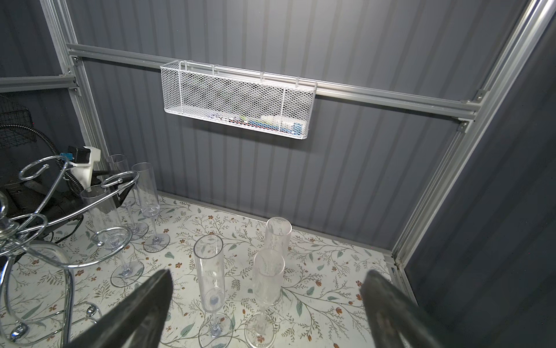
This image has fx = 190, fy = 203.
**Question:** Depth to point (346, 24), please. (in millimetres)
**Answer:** It's about 460mm away.

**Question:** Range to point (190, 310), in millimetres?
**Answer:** Around 453mm.

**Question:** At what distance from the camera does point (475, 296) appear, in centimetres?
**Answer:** Estimated at 39.9cm.

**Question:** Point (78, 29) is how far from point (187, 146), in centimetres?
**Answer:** 47.5cm or so.

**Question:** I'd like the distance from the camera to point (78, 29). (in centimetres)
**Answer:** Estimated at 62.8cm.

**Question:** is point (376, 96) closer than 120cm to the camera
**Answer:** yes

